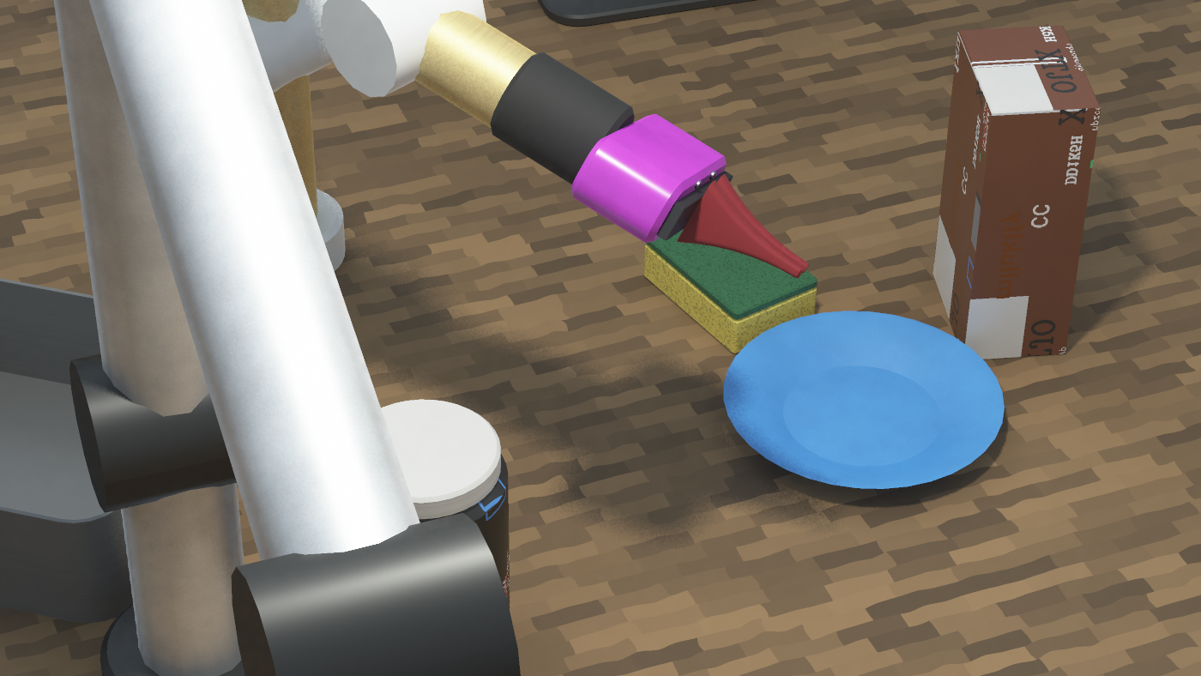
Operator: For this image, determine the depth of the sponge located at (727,289).
1: 3.18 meters
2: 1.74 meters
3: 0.95 meters
4: 0.52 meters
Robot: 2
Operator: What is the depth value of the box located at (1015,190)?
1: 1.06 meters
2: 0.68 meters
3: 1.66 meters
Robot: 3
Operator: So how far away from us is the plate located at (863,400) in this picture?
1: 0.58 meters
2: 0.99 meters
3: 1.71 meters
4: 0.34 meters
Robot: 3
